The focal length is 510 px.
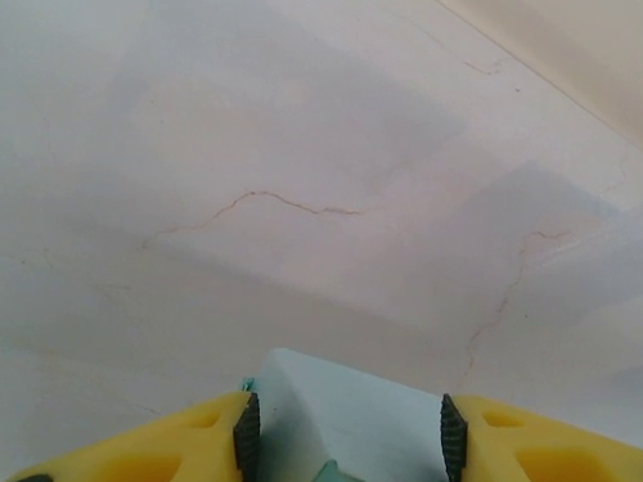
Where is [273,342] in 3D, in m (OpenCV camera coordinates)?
(-0.021, 0.045, 0.224)

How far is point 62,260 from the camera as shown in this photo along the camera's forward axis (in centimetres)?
19.0

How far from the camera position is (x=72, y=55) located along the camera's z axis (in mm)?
228

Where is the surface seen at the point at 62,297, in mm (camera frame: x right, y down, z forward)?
(-93, 20, 184)

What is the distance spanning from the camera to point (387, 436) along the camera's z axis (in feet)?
0.309

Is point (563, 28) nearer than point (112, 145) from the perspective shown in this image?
No

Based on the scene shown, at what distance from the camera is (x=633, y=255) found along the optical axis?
1.610 ft

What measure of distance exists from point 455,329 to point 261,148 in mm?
152

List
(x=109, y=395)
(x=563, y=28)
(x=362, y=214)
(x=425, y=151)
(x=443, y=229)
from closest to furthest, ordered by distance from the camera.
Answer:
(x=109, y=395), (x=362, y=214), (x=443, y=229), (x=425, y=151), (x=563, y=28)

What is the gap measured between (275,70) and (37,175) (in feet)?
0.503

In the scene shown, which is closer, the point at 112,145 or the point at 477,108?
the point at 112,145

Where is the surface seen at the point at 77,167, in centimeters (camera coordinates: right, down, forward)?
(-9.8, -3.0, 20.8)

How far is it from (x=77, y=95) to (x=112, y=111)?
0.015 metres

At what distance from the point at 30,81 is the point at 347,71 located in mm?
197

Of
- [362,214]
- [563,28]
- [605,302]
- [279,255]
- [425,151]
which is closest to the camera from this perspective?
[279,255]

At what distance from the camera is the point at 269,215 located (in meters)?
0.253

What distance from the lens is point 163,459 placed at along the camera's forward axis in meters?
0.074

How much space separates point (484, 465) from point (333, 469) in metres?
0.023

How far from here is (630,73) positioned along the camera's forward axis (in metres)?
0.583

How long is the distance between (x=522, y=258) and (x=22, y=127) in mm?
320

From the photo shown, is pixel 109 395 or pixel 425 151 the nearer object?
pixel 109 395

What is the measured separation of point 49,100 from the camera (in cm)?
21.2

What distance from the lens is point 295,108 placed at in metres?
0.297
